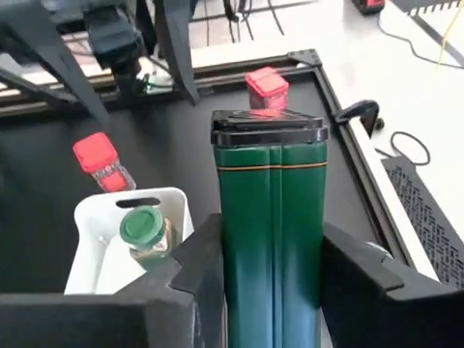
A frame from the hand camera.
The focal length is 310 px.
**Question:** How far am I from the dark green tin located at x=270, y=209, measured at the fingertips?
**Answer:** about 0.027m

